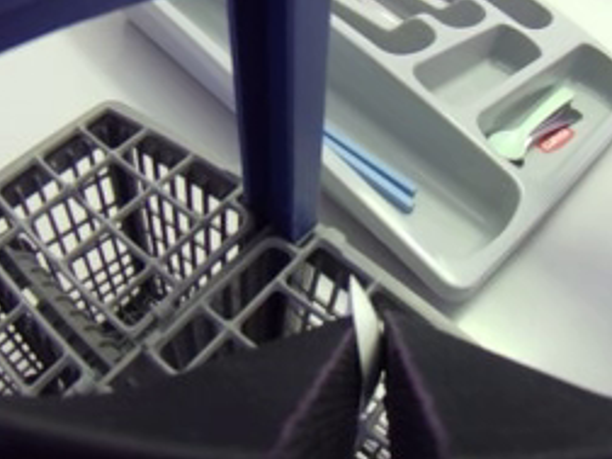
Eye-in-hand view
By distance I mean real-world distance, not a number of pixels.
Checking: how far is pixel (387, 112) from pixel (394, 122)?
0.8 cm.
Estimate the camera's range to pixel (416, 66).
A: 32.3 cm
B: 64.3 cm
A: 32.3 cm
Guess how far pixel (387, 112) is from the lens.
A: 10.8 cm
B: 33.1 cm
C: 22.8 cm
D: 15.7 cm
B: 33.1 cm
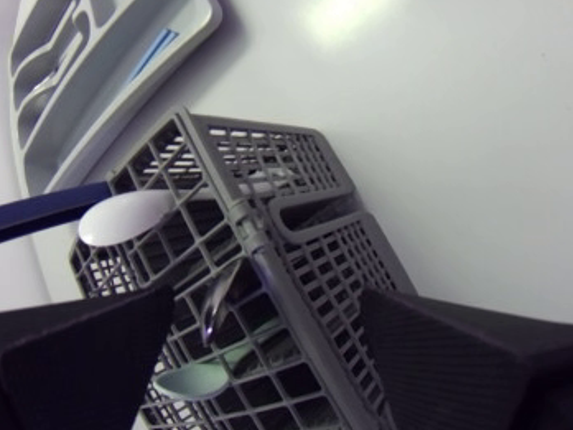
Checking: how far is pixel (274, 346) from pixel (359, 157)?
A: 29.1 cm
B: 13.5 cm
C: 42.8 cm
D: 19.8 cm
B: 13.5 cm
Estimate the camera's range to pixel (178, 424).
A: 17.1 cm
B: 4.3 cm
C: 8.6 cm
A: 17.1 cm
Guess how far pixel (28, 99) is from the lens.
A: 39.3 cm
B: 314.8 cm
C: 78.6 cm
D: 157.3 cm
A: 39.3 cm
